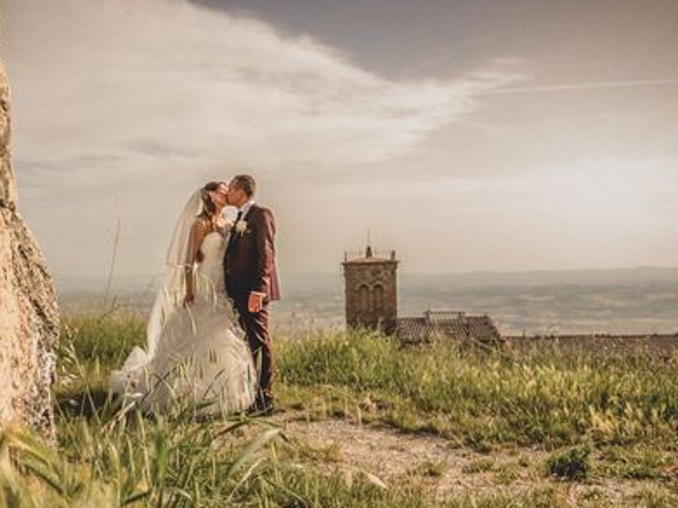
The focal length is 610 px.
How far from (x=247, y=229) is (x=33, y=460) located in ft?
17.9

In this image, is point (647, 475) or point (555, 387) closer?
point (647, 475)

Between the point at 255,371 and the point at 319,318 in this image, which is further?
the point at 319,318

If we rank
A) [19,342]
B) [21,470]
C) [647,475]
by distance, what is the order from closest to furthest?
[21,470]
[19,342]
[647,475]

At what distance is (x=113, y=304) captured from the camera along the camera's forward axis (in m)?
3.58

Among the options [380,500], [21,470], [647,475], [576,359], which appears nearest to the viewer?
[21,470]

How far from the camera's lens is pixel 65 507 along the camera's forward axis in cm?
163

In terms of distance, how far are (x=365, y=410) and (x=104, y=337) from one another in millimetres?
4231

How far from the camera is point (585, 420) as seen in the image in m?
6.03

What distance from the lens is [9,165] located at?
120 inches

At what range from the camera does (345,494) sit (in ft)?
12.4

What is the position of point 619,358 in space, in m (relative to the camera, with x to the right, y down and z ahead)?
(3.84, 1.46, 8.54)

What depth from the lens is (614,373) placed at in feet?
24.7

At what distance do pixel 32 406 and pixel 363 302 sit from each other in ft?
175

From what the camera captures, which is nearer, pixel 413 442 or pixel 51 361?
pixel 51 361

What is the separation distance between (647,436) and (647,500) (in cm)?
178

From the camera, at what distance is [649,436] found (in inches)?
226

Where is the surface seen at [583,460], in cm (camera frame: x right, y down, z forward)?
(196, 167, 489)

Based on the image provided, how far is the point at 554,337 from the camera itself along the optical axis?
946 cm

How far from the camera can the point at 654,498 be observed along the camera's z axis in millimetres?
4158

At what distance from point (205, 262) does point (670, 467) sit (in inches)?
200

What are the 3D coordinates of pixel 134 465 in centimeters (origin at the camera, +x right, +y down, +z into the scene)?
(-76, 78, 214)

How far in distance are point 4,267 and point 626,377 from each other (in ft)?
22.1
